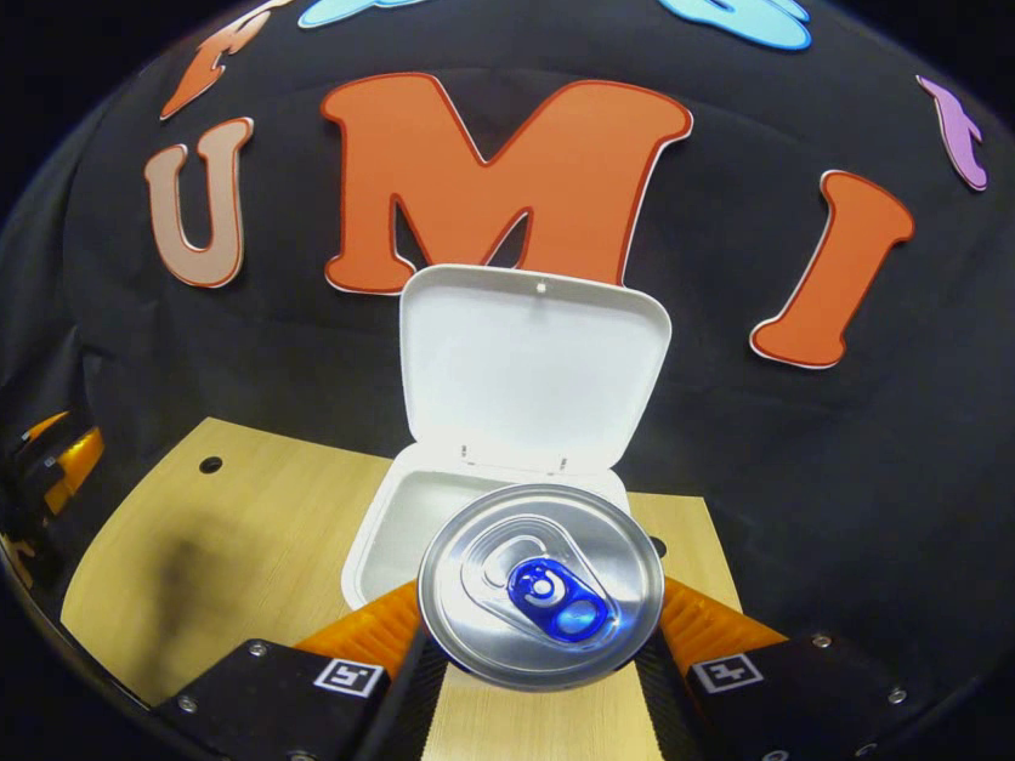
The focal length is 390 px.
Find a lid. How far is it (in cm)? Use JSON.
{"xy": [532, 348], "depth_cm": 27.3}
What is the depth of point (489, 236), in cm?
33.7
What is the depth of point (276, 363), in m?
0.475
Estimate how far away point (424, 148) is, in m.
0.274
